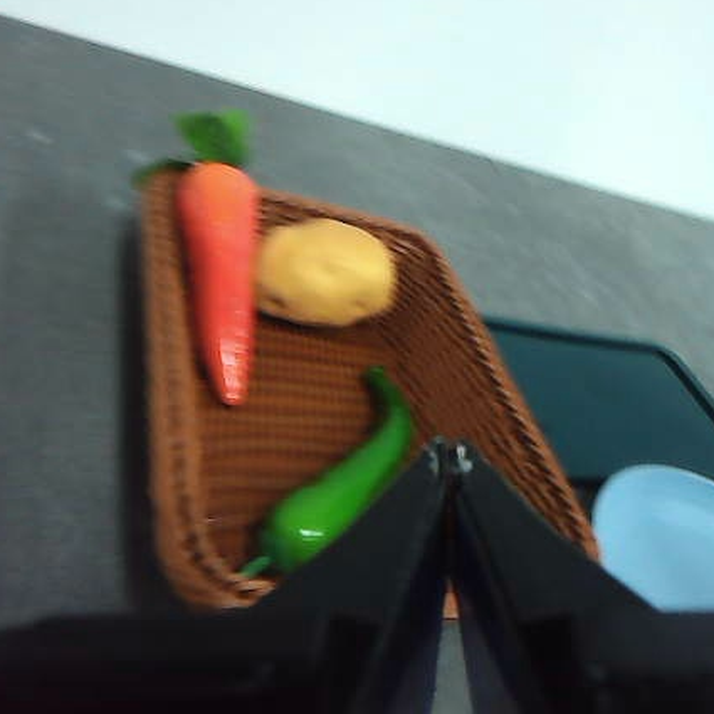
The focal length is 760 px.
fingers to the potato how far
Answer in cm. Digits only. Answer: 31.7
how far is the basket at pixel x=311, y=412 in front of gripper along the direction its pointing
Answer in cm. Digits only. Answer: 25.5
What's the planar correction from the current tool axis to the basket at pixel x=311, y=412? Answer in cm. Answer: left by 7.5 / down by 12.5
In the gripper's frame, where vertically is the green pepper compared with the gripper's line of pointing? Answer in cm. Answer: down by 12.0
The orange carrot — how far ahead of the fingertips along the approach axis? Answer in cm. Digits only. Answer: 26.8
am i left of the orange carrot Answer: No
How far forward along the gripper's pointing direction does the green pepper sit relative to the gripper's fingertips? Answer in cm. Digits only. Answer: 17.7
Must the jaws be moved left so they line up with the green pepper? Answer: Yes
